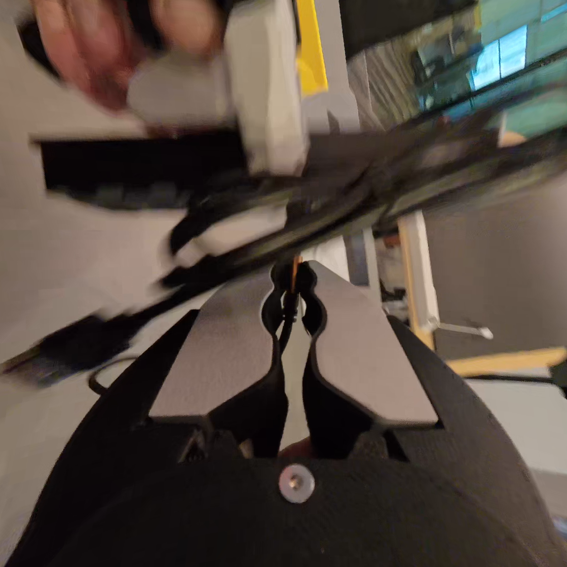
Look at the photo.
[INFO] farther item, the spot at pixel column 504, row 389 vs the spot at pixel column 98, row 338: The spot at pixel column 504, row 389
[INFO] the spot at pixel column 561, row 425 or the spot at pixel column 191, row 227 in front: The spot at pixel column 191, row 227
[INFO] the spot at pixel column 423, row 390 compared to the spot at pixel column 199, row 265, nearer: The spot at pixel column 423, row 390
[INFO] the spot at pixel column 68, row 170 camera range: 4 inches
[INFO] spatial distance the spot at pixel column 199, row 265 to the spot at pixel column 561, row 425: 198 inches
